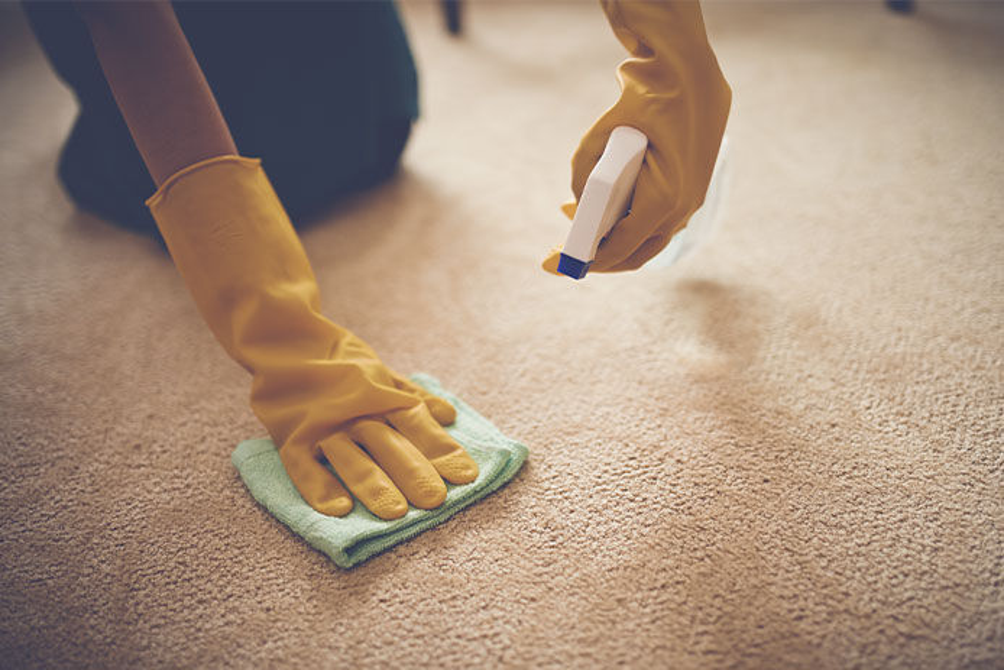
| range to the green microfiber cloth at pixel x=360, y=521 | 47 cm |
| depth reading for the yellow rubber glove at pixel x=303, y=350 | 51 cm |
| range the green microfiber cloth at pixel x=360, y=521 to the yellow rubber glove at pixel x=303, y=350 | 12 cm |
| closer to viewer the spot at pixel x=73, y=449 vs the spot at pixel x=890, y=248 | the spot at pixel x=73, y=449 |
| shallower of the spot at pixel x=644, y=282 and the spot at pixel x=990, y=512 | the spot at pixel x=990, y=512 |
